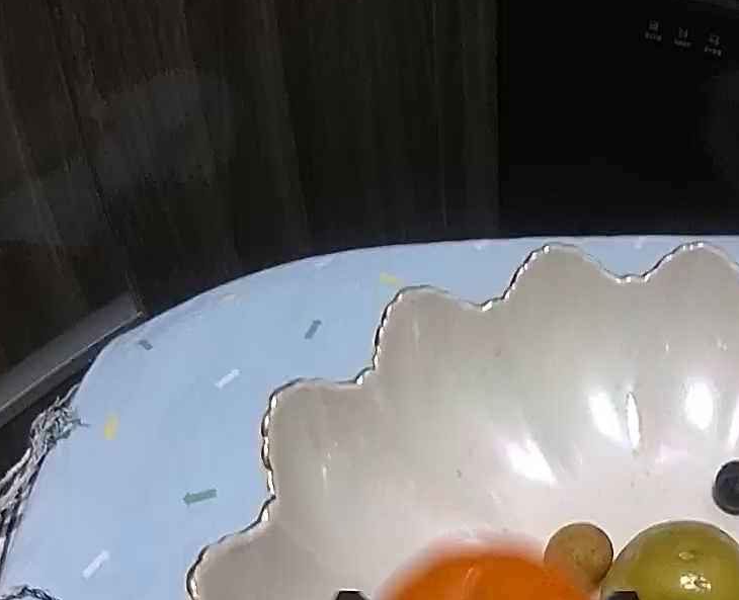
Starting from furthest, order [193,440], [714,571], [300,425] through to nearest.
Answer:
[193,440] > [300,425] > [714,571]

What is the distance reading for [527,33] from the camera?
1.820ft

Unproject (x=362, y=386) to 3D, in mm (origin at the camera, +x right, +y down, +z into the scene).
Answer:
(-2, 28, 202)

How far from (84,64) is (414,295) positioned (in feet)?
1.092

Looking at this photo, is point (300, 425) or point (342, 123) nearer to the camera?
point (300, 425)

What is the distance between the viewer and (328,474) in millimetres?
182

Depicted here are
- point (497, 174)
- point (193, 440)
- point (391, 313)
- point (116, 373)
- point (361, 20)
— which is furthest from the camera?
point (497, 174)

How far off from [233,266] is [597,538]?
1.436 ft

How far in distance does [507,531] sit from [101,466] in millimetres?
183

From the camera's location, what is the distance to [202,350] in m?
0.322

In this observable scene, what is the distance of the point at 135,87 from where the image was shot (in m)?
0.427

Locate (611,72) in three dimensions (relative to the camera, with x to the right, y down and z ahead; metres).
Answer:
(0.203, -0.215, 0.504)

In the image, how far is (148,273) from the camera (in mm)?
497

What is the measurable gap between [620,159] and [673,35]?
13.8 centimetres

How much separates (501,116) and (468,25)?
106 mm

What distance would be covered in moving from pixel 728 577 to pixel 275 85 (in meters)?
0.489

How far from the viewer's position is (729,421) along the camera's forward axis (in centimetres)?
21.2

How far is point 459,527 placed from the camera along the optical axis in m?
0.199

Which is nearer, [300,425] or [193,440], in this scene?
[300,425]

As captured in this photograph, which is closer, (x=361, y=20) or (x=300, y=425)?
(x=300, y=425)

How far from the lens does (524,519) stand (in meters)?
0.203

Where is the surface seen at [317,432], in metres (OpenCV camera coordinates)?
(-0.016, 0.040, 0.185)

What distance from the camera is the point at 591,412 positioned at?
0.224m
